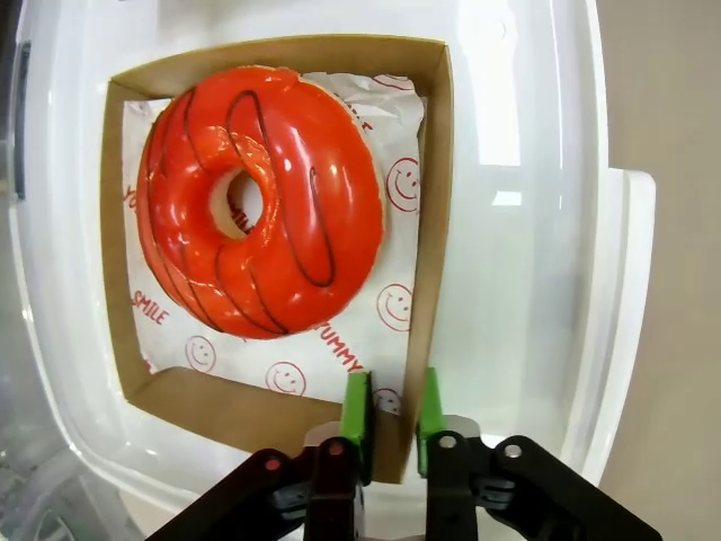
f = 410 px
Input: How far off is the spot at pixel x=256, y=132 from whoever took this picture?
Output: The spot at pixel x=256, y=132 appears at a camera distance of 11 centimeters.
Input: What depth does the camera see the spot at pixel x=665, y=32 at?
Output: The spot at pixel x=665, y=32 has a depth from the camera of 10 centimeters.
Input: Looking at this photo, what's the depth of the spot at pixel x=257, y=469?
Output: The z-distance from the camera to the spot at pixel x=257, y=469 is 10 centimeters.
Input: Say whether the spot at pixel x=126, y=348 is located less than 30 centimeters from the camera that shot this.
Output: Yep
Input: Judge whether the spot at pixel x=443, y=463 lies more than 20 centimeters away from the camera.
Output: Nope
